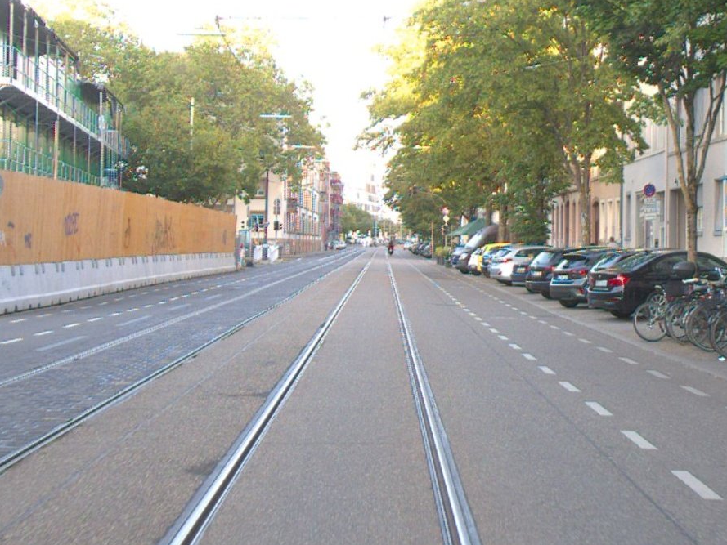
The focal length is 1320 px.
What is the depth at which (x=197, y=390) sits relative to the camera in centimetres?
1370

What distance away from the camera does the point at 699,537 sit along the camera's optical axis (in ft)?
23.6

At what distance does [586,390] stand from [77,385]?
5.43 meters

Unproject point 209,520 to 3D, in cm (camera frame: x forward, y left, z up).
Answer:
(752, 86, -133)

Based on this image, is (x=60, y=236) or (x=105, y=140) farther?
(x=105, y=140)

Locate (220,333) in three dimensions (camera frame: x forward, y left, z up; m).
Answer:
(22.43, 2.41, -0.99)

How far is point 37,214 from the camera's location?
1248 inches

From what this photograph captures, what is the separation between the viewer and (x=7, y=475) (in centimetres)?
902

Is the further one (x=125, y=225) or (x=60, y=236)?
(x=125, y=225)

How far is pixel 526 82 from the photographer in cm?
3966

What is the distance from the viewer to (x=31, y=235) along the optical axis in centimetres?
3147

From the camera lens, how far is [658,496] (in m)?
8.13

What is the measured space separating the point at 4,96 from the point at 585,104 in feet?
63.1

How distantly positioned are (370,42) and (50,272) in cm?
3926

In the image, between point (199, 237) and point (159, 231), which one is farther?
point (199, 237)

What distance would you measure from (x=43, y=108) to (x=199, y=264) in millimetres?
13352

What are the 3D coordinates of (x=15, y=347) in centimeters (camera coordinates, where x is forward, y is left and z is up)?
(1955, 508, -104)

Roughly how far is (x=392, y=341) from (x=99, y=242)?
1996 cm

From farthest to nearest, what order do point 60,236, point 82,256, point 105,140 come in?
1. point 105,140
2. point 82,256
3. point 60,236

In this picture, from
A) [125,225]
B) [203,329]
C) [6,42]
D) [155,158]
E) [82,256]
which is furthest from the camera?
[155,158]

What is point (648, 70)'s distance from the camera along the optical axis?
27306 mm

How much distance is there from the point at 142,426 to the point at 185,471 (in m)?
2.27

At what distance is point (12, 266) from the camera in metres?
29.9
